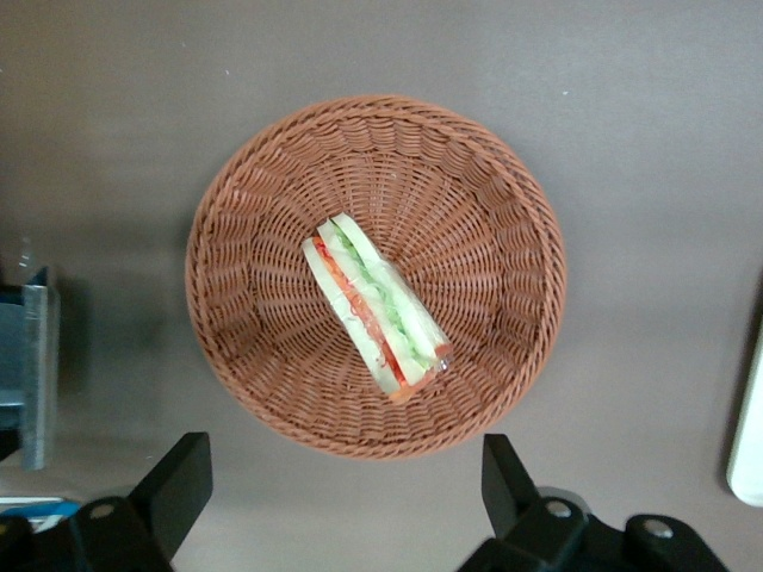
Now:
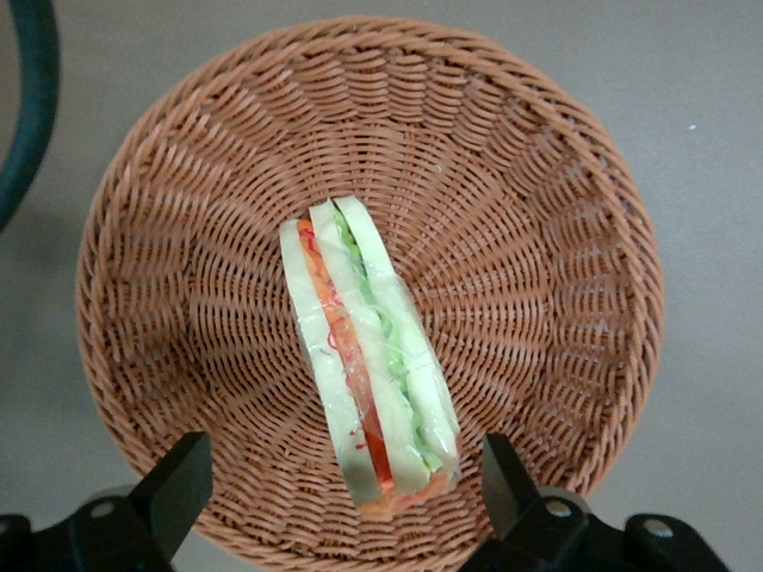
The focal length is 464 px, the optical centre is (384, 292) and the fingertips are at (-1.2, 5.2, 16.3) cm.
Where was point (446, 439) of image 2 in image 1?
[430, 350]
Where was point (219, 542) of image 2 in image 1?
[322, 449]
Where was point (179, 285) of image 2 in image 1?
[248, 298]
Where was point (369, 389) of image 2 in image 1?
[381, 333]
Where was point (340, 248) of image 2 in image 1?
[343, 251]
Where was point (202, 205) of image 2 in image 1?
[247, 243]
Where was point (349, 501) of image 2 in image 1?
[397, 406]
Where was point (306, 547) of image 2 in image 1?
[377, 440]
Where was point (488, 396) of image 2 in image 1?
[469, 316]
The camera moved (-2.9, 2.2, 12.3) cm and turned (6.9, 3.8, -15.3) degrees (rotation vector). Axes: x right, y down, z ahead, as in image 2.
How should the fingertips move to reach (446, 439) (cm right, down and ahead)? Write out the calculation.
In image 1: (430, 350)
Lens distortion: small
Corrected for the turn = (430, 350) rotated by (-6.9, -3.8, 15.3) degrees = (375, 413)
Shift in x = 375 - 446 = -71 px
Pixels from centre = 375 - 384 = -9 px
Depth = (focal length * move right - pixels from centre * move ahead) / shift = (464 * (-2.9) - (-9) * 12.3) / (-71) = (-1345.6 - (-110.7)) / (-71) = -1234.9 / (-71) = 17.4 cm
Right of the camera = (x - centre x) * depth / focal length = (446 - 384) * 17.4 / 464 = 2.3 cm
Down from the camera = (y - centre y) * depth / focal length = (439 - 292) * 17.4 / 464 = 5.5 cm
From the fingertips = (right, down, depth) - fingertips = (2.3, 5.5, 17.4) - (-1.2, 5.2, 16.3) = (3.5, 0.3, 1.1) cm
Would closing now pinch that exact spot? maybe
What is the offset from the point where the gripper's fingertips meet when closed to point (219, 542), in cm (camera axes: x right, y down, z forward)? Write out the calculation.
In image 1: (322, 449)
Lens distortion: small
Corrected for the turn = (322, 449) rotated by (-6.9, -3.8, 15.3) degrees = (237, 488)
Shift in y = 488 - 542 = -54 px
Pixels from centre = 488 - 292 = 196 px
Depth = (focal length * move down - pixels from centre * move ahead) / shift = (464 * 2.2 - 196 * 12.3) / (-54) = (1020.8 - 2410.8) / (-54) = -1390 / (-54) = 25.7 cm
Right of the camera: about -9.2 cm
Down from the camera: about 14.0 cm
From the fingertips = (right, down, depth) - fingertips = (-9.2, 14.0, 25.7) - (-1.2, 5.2, 16.3) = (-8.0, 8.8, 9.4) cm
Would closing now pinch that exact spot? no
